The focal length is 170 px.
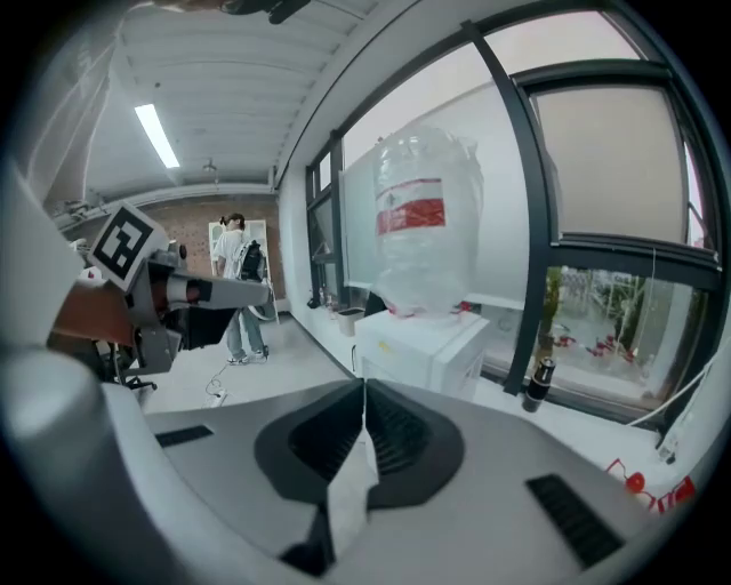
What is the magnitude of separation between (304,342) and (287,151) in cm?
278.9

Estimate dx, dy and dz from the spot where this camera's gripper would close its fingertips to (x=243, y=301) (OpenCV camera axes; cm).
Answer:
(-12.3, -4.5, 5.2)

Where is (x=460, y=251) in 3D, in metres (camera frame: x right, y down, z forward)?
(0.193, -0.086, 0.326)

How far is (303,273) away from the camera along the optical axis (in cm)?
259.7

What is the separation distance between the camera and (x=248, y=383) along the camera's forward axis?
1.34m

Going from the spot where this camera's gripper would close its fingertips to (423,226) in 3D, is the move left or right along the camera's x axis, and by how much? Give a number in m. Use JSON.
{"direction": "right", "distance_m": 0.116}

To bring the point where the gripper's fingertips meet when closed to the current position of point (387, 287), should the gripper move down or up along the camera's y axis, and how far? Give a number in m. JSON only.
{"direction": "up", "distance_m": 0.067}

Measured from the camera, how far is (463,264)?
1.104 feet

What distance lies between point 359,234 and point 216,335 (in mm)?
1587

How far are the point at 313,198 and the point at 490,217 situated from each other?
2.46 metres

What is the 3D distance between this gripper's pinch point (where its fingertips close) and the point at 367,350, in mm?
378

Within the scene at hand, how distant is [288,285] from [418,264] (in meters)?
3.15

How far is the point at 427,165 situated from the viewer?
0.29m

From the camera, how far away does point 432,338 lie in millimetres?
348

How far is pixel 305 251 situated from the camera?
256.3cm

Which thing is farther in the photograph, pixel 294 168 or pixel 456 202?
pixel 294 168

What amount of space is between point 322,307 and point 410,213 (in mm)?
2234

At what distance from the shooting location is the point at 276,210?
3020 mm

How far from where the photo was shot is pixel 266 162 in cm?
230.4

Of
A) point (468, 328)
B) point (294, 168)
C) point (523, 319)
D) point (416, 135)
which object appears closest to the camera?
point (416, 135)

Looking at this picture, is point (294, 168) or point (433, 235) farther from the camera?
point (294, 168)

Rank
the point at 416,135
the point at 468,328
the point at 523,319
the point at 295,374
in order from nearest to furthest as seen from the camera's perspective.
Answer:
the point at 416,135, the point at 468,328, the point at 523,319, the point at 295,374

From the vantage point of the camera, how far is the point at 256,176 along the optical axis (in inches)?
103.30

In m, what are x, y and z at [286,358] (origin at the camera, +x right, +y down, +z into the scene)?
(-0.946, 0.750, 1.822)

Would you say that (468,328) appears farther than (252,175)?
No

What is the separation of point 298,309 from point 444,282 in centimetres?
271.9

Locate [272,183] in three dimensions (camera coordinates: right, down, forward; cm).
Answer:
(-176.0, -203.8, 262.7)
